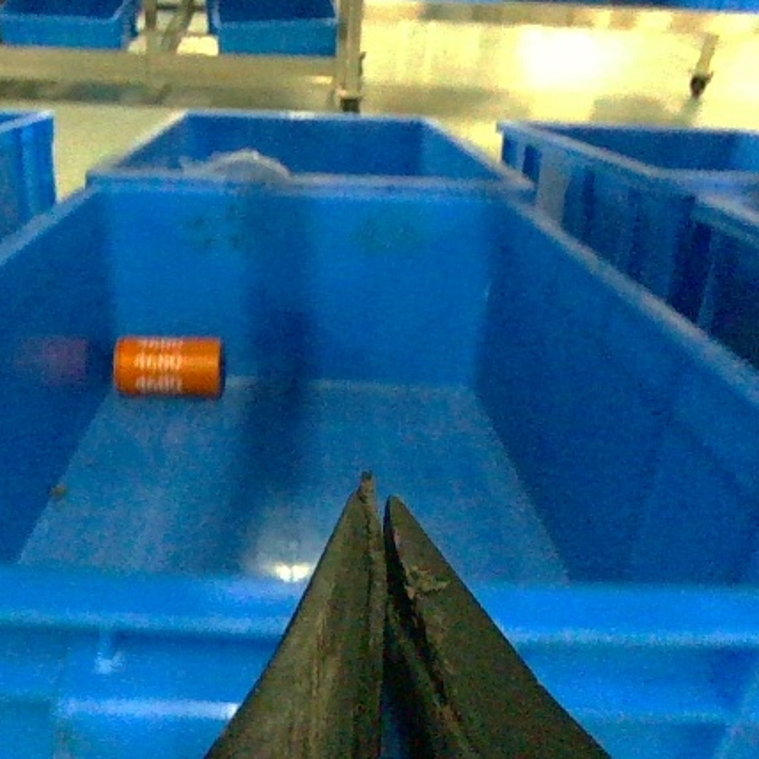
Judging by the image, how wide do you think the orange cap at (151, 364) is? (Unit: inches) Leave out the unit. 1.7
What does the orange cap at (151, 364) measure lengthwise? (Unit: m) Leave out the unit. 0.081
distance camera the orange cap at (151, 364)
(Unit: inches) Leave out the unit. 21.1
